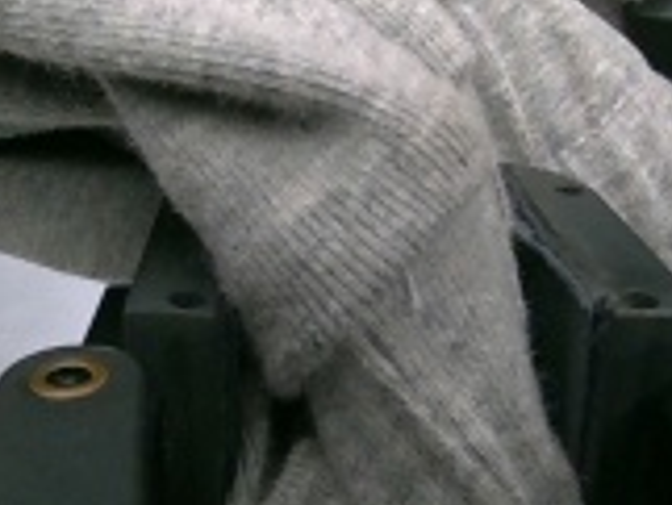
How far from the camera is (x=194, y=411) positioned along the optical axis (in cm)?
7.9

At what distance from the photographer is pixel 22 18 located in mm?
76

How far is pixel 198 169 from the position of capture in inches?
3.11

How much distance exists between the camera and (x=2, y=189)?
0.337 feet

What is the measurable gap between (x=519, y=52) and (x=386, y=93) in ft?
0.106

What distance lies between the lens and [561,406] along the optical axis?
8.4 centimetres

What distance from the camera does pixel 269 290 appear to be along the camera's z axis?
0.079 metres

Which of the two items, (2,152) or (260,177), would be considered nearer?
(260,177)

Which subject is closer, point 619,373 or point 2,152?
point 619,373

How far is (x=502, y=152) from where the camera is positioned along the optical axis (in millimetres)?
106

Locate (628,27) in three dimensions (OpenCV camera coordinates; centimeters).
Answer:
(4.7, -3.6, 14.6)

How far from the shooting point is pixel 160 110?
0.079m

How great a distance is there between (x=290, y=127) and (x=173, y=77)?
1.1 cm

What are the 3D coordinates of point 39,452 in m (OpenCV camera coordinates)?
(-0.021, 0.014, 0.064)

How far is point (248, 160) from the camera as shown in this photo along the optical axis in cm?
7.9

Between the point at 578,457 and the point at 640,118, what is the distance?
45 mm

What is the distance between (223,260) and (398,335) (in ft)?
0.055

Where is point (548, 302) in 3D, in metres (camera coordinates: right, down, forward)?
(0.020, 0.005, 0.086)

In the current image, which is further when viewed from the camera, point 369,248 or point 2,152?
point 2,152

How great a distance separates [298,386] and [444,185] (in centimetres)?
2.2

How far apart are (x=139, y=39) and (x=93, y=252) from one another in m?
0.037
